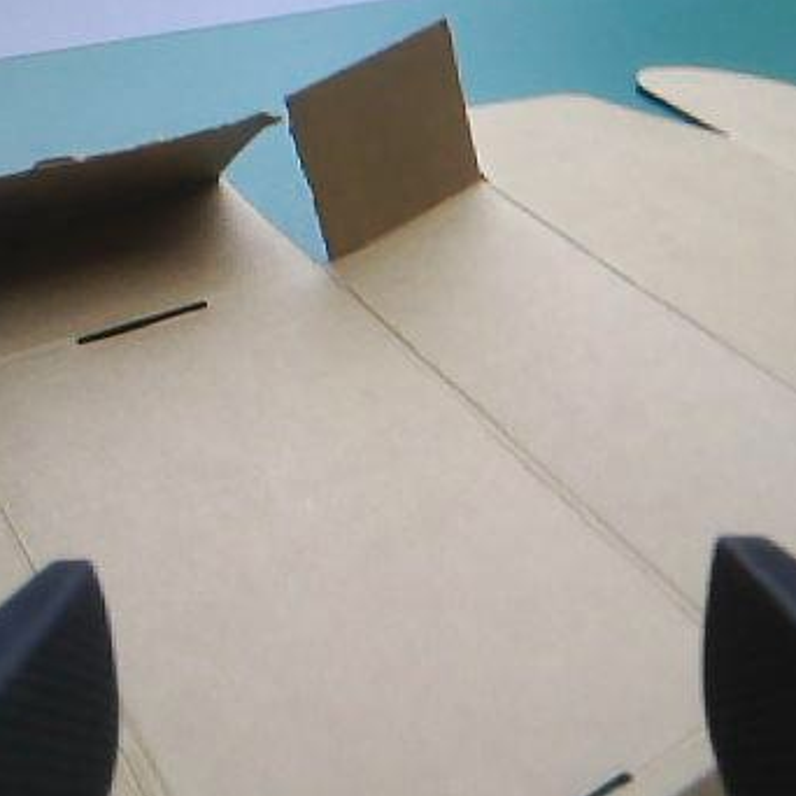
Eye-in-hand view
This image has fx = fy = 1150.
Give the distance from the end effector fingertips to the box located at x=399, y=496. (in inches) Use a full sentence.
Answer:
Measured at the fingertips, my distance to the box located at x=399, y=496 is 12.0 in.
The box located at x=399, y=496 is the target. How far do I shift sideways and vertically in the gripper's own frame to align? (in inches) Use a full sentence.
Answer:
Aligning the claw with the box located at x=399, y=496 in the end effector's frame takes 0.1 in right and 5.3 in down.
